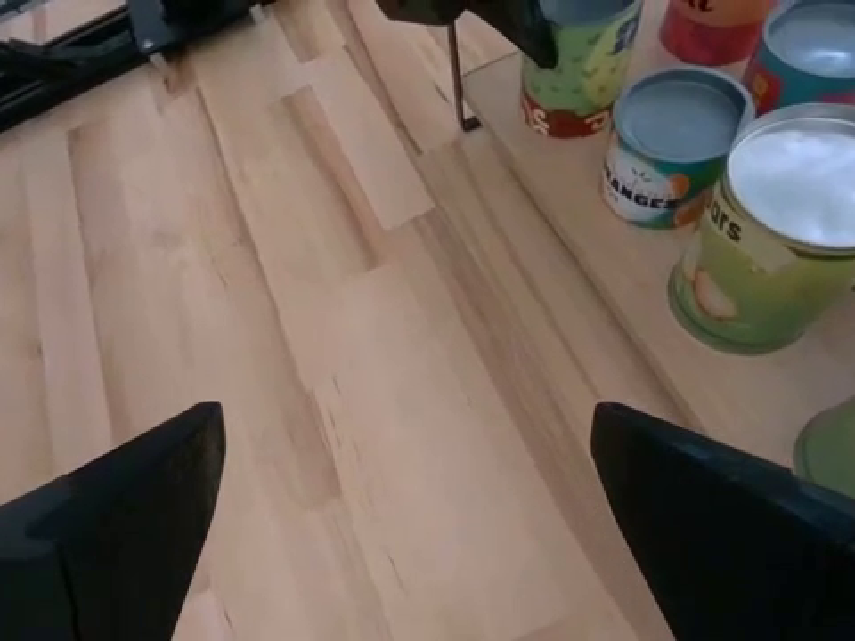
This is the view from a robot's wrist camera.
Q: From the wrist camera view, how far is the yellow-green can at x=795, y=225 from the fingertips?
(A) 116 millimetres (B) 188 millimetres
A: B
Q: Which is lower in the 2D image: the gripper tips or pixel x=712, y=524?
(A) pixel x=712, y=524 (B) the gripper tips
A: A
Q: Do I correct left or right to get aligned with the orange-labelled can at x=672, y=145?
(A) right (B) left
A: A
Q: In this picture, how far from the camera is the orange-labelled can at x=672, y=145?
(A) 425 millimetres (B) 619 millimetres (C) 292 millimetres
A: C
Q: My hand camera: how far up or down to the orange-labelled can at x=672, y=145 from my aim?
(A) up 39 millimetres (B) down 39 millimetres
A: A
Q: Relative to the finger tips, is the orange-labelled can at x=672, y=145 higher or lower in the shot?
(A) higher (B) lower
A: A
